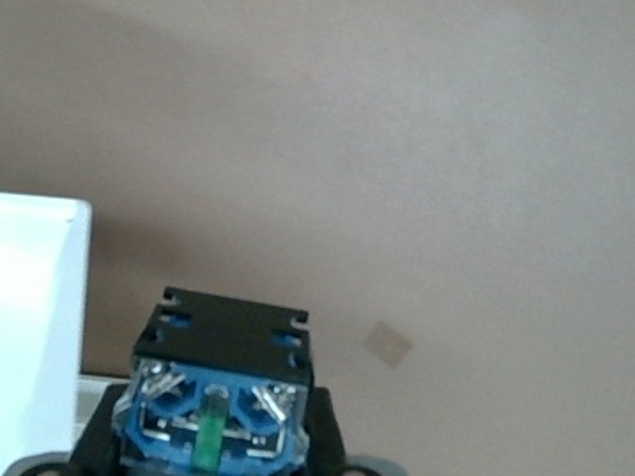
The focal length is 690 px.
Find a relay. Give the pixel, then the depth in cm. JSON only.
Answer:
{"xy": [209, 413], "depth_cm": 13.0}

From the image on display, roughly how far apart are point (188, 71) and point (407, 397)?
28.5 cm

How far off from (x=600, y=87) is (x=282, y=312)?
412 mm

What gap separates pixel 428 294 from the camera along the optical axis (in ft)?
1.654

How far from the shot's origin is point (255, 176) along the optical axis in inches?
19.41

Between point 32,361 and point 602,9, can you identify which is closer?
point 32,361

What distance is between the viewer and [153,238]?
0.499 metres

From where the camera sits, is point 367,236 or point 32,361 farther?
point 367,236

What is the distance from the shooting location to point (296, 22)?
47.9 cm

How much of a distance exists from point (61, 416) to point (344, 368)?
0.252 meters

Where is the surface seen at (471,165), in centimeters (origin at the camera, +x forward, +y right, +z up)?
(49.2, 10.8, 5.2)

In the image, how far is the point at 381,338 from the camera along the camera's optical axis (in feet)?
1.668

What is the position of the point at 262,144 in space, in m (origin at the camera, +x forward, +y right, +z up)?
(0.490, -0.040, 0.068)

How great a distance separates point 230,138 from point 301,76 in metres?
0.068

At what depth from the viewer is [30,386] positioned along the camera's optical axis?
30.6 centimetres

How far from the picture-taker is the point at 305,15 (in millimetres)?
479

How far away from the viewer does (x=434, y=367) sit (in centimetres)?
51.1

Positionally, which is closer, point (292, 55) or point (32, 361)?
point (32, 361)
